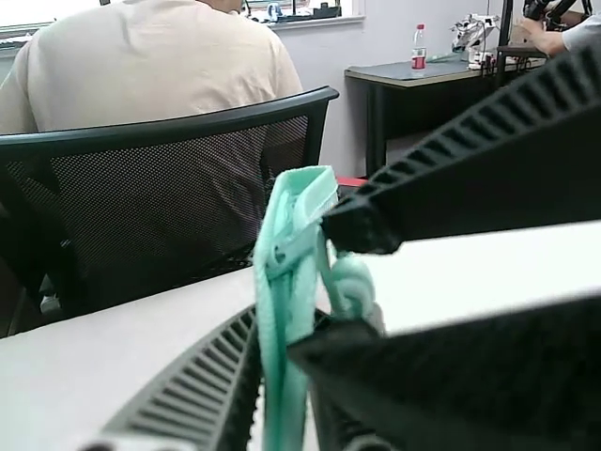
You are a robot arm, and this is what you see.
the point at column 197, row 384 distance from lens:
0.086 metres
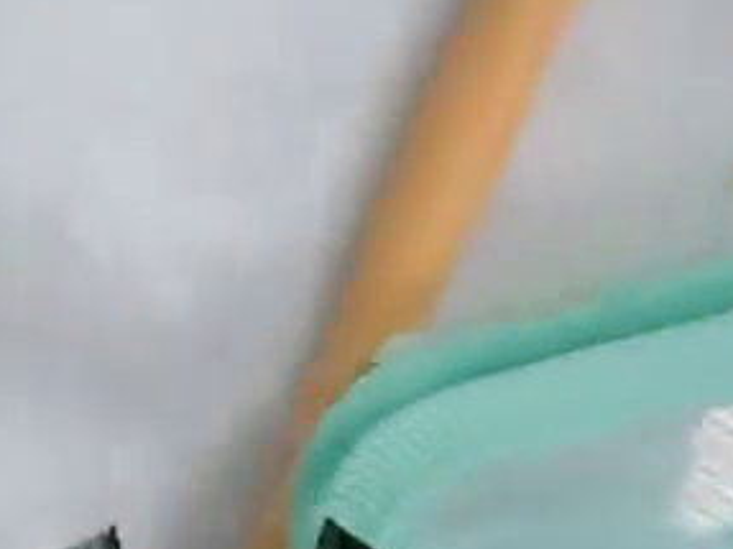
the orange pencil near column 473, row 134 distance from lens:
0.146 metres
